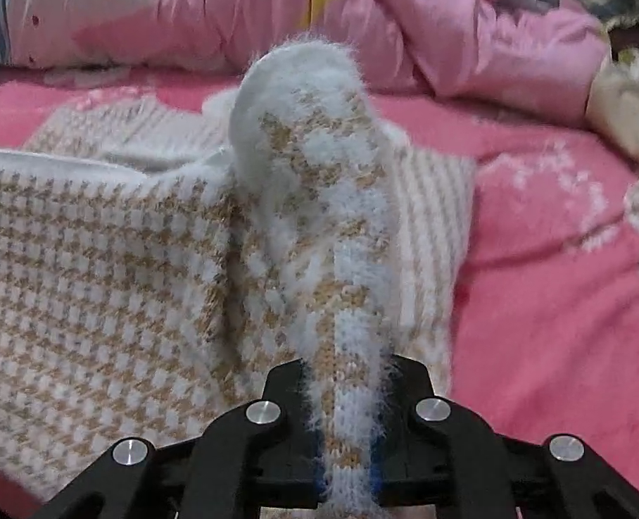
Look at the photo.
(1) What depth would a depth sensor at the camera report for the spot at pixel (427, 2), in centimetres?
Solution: 45.1cm or so.
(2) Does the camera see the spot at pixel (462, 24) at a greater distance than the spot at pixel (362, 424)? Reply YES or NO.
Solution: YES
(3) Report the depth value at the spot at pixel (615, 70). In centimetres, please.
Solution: Depth: 45.2cm.
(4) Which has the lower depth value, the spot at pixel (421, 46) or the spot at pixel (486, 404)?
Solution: The spot at pixel (486, 404), I think.
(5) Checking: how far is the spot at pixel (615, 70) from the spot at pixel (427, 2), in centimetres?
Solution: It's about 28.3cm.
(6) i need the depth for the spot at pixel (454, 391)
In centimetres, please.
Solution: Around 24.4cm.
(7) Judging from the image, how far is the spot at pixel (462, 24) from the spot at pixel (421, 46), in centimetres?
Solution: 6.4cm or so.
